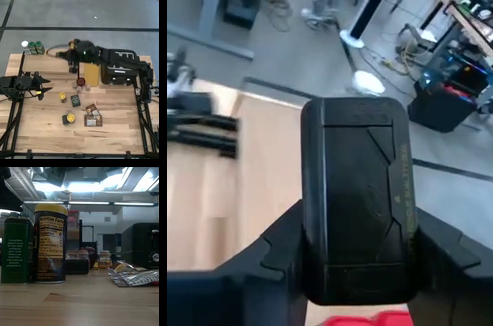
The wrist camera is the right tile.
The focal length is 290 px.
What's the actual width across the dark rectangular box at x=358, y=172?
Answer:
0.032 m.
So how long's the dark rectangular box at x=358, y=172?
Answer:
0.058 m.
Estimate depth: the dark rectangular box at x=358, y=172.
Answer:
0.084 m.
